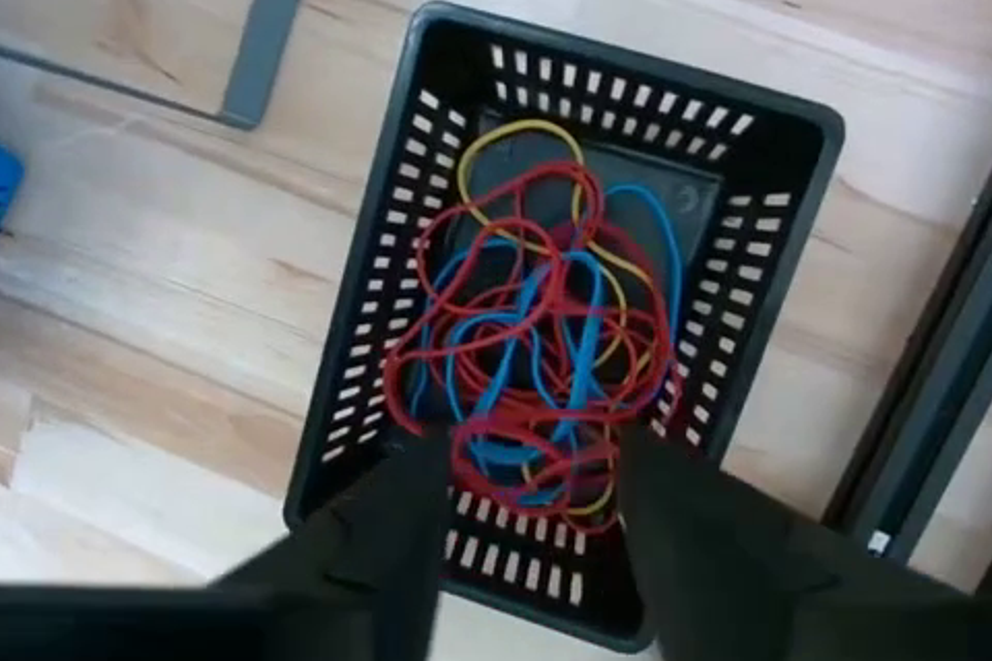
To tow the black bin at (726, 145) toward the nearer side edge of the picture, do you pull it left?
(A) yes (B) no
B
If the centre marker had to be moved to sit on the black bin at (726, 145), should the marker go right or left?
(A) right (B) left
A
